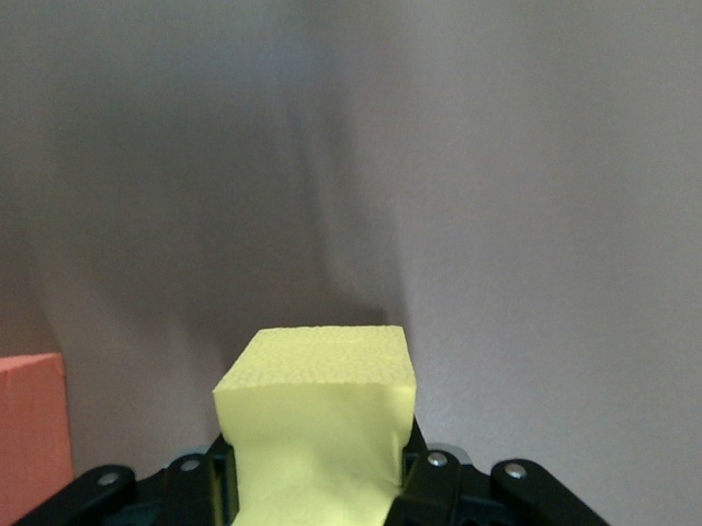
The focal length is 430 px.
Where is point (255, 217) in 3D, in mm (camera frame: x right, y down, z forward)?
(-44, -21, 188)

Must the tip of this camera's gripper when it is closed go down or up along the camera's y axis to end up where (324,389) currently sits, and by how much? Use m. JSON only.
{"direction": "up", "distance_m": 0.024}

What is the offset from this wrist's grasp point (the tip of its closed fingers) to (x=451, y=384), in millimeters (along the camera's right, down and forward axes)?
(55, -6, 27)

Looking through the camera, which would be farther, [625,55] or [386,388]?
[625,55]

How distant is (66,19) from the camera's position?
187 millimetres

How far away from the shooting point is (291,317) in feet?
0.62

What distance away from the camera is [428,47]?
19.3 cm

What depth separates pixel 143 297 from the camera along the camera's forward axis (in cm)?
18.6

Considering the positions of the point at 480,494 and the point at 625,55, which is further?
the point at 625,55

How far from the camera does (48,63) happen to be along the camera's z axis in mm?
186

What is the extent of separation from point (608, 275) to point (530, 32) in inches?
4.67

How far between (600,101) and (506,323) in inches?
4.45

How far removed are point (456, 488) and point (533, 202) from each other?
0.14 metres

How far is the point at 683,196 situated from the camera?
197mm

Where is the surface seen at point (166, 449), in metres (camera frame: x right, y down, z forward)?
(-0.082, 0.081, 0.185)

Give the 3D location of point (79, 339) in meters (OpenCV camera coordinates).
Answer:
(-0.120, 0.033, 0.184)

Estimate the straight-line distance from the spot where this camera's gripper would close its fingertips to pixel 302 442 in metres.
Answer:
0.04

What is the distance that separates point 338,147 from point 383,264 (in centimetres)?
5.6

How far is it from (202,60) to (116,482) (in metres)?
0.17

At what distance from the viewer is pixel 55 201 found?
0.18 meters

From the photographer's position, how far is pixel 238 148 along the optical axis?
0.19 metres

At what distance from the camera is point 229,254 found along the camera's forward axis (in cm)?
18.8

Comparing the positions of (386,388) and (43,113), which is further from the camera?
(43,113)

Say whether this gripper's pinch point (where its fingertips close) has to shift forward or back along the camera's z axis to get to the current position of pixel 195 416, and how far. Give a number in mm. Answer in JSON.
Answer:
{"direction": "forward", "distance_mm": 22}

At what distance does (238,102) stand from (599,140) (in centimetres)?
16.6
